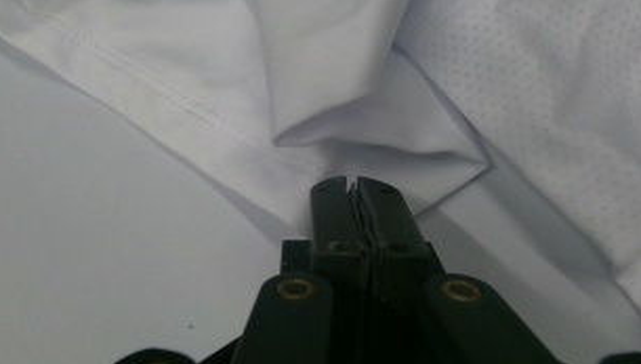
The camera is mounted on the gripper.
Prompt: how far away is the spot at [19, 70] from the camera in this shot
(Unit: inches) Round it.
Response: 6 in

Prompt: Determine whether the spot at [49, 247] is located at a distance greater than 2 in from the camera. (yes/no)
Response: Yes

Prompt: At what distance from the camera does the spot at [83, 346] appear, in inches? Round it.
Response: 5 in

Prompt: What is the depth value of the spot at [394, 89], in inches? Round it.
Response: 4 in

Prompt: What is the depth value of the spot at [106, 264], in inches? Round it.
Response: 5 in

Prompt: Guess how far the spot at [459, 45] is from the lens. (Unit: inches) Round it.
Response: 5 in

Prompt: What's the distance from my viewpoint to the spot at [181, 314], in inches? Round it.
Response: 5 in

